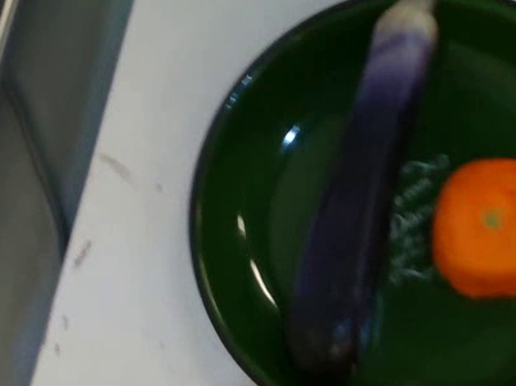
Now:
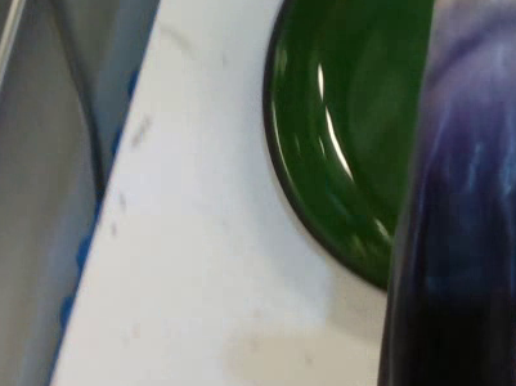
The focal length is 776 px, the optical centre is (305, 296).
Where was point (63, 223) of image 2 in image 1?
[39, 316]
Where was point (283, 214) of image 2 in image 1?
[211, 333]
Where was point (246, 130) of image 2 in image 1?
[177, 253]
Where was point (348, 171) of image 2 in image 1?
[269, 294]
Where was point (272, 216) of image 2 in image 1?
[200, 335]
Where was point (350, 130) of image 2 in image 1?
[272, 255]
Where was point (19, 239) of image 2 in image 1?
out of view
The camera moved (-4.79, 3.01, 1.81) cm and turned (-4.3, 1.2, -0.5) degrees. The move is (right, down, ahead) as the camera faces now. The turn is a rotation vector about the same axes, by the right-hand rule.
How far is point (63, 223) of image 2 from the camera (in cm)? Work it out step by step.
In image 1: (39, 316)
Lens distortion: small
Corrected for the turn = (39, 316) rotated by (4.3, -1.2, 0.5) degrees = (21, 255)
Shift in x = 21 − 63 = -42 px
Pixels from centre = 21 − 305 = -284 px
Depth = (focal length × move right − pixels from centre × move ahead) / shift = (776 × (-4.79) − (-284) × 1.81) / (-42) = (-3717.04 − (-514.04)) / (-42) = -3203 / (-42) = 76.3 cm
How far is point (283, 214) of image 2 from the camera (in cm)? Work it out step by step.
In image 1: (211, 333)
Lens distortion: small
Corrected for the turn = (211, 333) rotated by (4.3, -1.2, 0.5) degrees = (194, 274)
Shift in x = 194 − 283 = -89 px
Pixels from centre = 194 − 305 = -111 px
Depth = (focal length × move right − pixels from centre × move ahead) / shift = (776 × (-4.79) − (-111) × 1.81) / (-89) = (-3717.04 − (-200.91)) / (-89) = -3516.13 / (-89) = 39.5 cm
